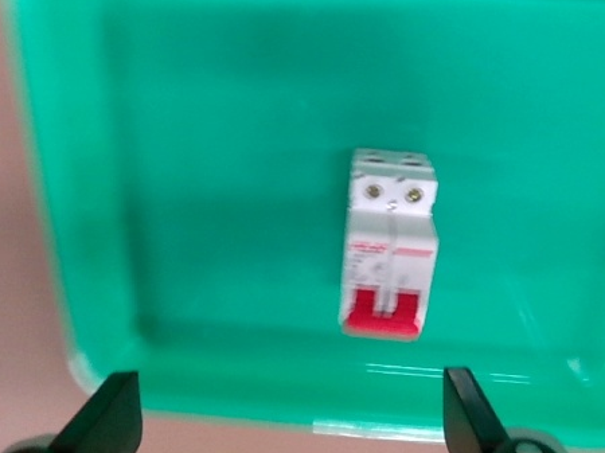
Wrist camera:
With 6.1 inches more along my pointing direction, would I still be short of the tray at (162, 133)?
nope
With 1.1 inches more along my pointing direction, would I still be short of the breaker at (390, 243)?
yep
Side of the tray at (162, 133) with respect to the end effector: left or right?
left
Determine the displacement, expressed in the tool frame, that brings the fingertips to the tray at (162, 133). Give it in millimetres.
73 to the left, 76 up and 115 forward
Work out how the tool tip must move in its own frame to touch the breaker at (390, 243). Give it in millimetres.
38 to the right, 31 up and 54 forward
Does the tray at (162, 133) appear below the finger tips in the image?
nope
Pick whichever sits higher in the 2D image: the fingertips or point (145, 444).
the fingertips
